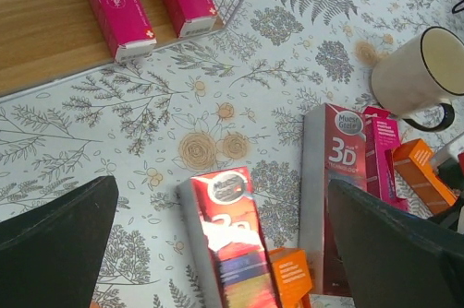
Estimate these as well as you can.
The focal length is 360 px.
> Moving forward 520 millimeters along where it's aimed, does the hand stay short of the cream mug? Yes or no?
No.
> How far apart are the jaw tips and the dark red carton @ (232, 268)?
175 millimeters.
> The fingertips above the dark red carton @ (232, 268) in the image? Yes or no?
Yes.
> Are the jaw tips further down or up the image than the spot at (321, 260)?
Up.
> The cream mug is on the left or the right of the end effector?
Right.
